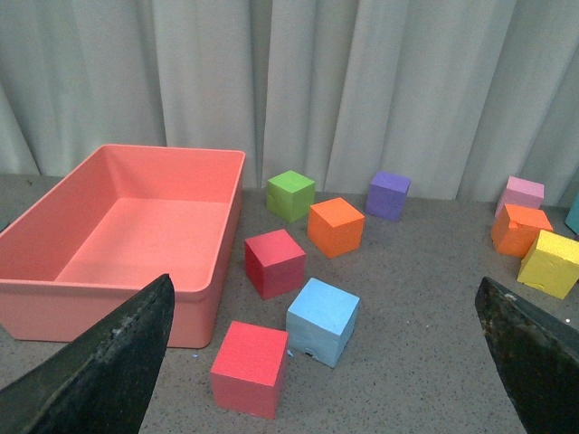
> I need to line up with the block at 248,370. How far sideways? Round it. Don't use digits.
Five centimetres left.
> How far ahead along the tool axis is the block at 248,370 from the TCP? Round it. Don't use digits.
Thirteen centimetres.
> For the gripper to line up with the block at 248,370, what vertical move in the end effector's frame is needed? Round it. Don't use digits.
Twenty-one centimetres down.
